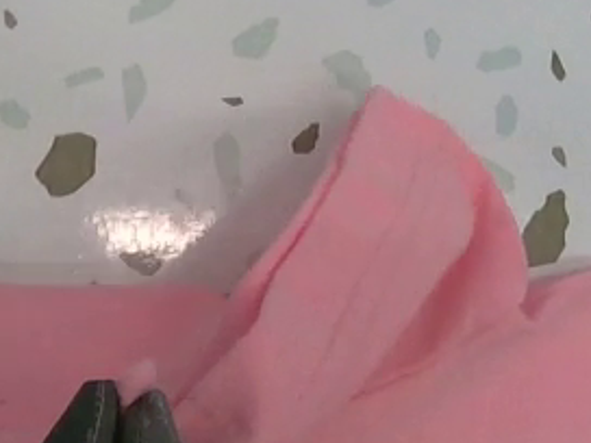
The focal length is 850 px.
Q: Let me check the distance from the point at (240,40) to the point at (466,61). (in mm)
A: 67 mm
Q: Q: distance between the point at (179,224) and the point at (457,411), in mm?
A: 96 mm
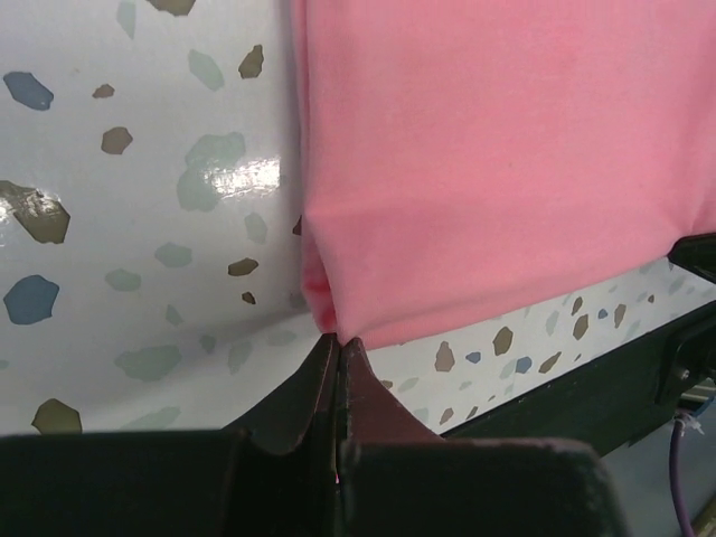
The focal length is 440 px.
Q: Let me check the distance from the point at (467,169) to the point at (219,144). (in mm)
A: 90 mm
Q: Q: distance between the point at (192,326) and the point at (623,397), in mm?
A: 337 mm
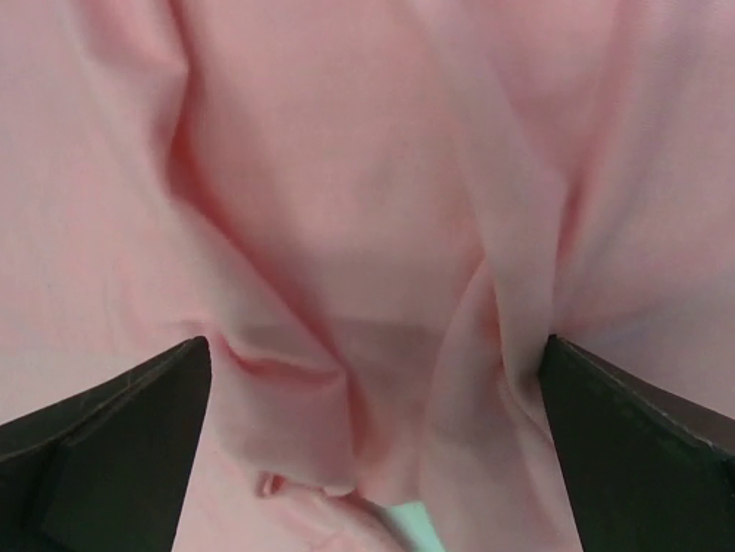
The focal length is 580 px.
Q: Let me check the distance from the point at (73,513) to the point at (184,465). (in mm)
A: 46 mm
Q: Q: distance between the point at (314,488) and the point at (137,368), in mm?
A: 88 mm
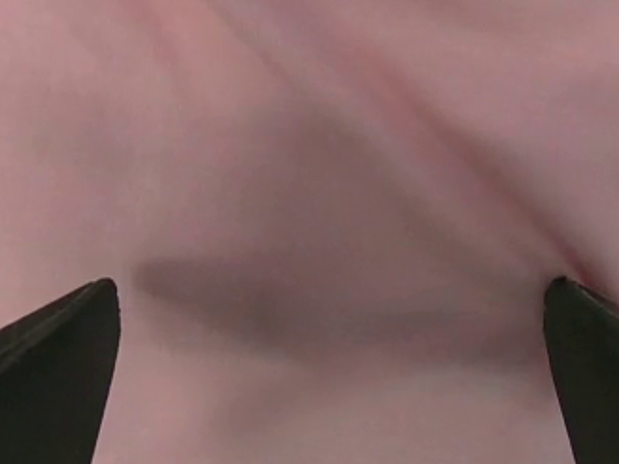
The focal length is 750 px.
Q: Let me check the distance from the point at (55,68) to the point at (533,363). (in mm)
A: 114 mm
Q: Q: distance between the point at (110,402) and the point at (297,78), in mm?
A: 89 mm
